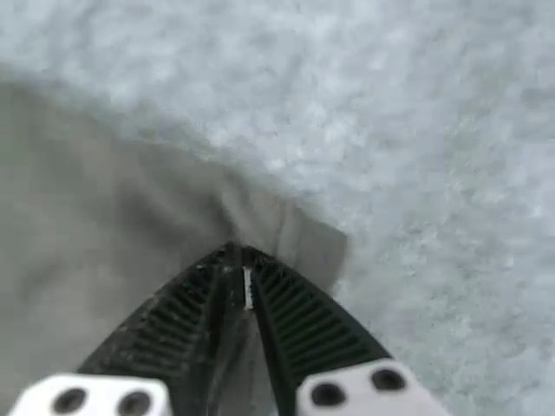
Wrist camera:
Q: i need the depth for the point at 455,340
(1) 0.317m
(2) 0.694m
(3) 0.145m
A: (3)
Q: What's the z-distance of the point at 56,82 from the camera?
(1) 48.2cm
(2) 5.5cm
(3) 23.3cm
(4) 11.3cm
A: (4)
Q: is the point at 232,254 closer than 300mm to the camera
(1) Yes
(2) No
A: (1)
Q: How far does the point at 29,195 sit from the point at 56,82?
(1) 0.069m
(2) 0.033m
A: (2)
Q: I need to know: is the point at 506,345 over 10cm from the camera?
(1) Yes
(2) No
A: (1)
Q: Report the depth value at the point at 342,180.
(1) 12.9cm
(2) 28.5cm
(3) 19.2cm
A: (1)
